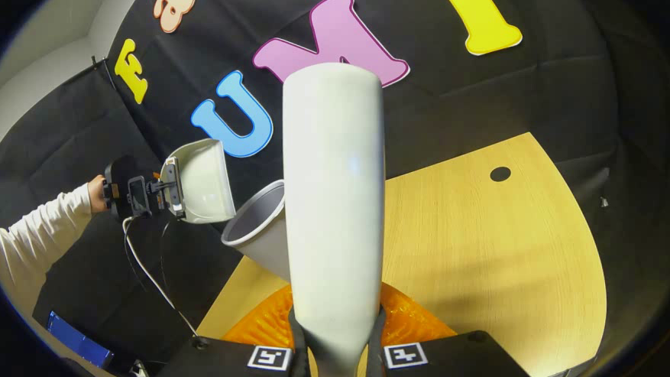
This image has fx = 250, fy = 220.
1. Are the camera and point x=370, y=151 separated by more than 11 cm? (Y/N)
N
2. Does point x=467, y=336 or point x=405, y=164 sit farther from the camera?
point x=405, y=164
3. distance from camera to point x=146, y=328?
63.4 cm
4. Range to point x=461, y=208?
48.0 cm
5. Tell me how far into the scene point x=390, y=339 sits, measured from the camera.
7.8 cm
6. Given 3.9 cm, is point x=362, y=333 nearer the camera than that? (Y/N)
N
